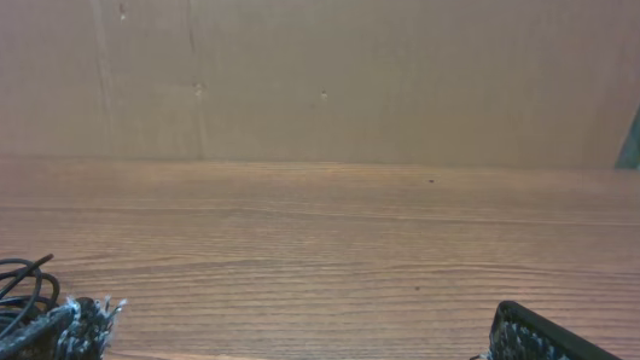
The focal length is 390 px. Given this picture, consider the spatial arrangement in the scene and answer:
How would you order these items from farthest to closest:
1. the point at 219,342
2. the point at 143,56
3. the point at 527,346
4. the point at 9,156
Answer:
the point at 9,156 → the point at 143,56 → the point at 219,342 → the point at 527,346

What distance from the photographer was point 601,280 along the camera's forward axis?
40.0 centimetres

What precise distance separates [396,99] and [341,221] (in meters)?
0.230

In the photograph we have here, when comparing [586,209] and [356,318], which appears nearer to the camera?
[356,318]

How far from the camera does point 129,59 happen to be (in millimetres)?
572

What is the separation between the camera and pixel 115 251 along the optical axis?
413 millimetres

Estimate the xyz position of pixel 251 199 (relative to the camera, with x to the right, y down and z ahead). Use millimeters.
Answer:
(-92, 27, 523)

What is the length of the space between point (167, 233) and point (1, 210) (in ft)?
0.761

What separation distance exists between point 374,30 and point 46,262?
0.498m

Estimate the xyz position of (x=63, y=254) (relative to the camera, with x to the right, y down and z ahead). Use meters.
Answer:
(-0.275, 0.080, 0.405)

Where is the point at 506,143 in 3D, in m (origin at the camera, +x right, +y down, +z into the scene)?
(0.296, -0.059, 0.635)

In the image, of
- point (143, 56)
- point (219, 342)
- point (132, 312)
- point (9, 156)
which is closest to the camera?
point (219, 342)

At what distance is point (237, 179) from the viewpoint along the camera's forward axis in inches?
22.78

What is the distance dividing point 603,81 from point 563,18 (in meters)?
0.119

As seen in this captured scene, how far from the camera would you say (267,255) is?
1.372 feet

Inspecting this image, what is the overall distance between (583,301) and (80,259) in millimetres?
499

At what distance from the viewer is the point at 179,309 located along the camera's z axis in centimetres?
34.4

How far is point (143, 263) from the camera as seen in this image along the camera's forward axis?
0.398m

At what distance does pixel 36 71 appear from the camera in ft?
1.897

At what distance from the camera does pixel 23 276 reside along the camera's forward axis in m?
0.340

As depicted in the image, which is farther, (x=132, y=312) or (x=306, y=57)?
(x=306, y=57)

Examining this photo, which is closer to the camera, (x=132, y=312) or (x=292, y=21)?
(x=132, y=312)

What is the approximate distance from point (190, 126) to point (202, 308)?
353 mm
